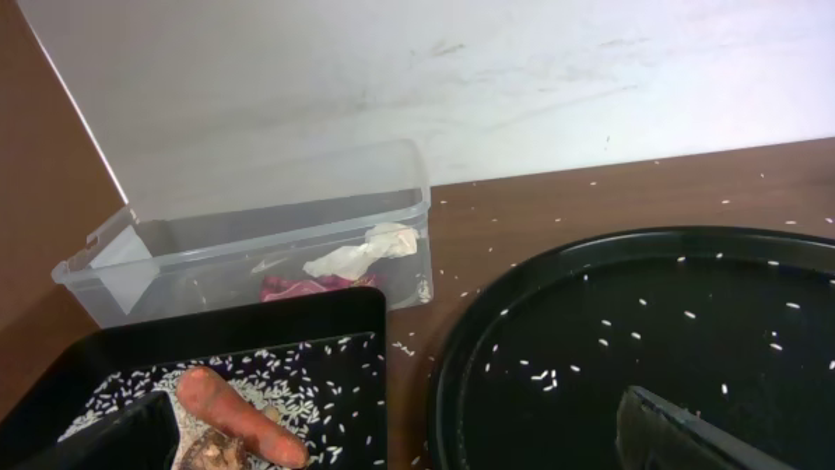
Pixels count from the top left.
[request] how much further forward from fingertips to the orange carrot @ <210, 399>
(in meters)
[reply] ~0.159 m
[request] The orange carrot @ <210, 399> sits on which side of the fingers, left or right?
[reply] left
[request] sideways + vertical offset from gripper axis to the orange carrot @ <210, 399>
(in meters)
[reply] 0.127 m to the left; 0.151 m down
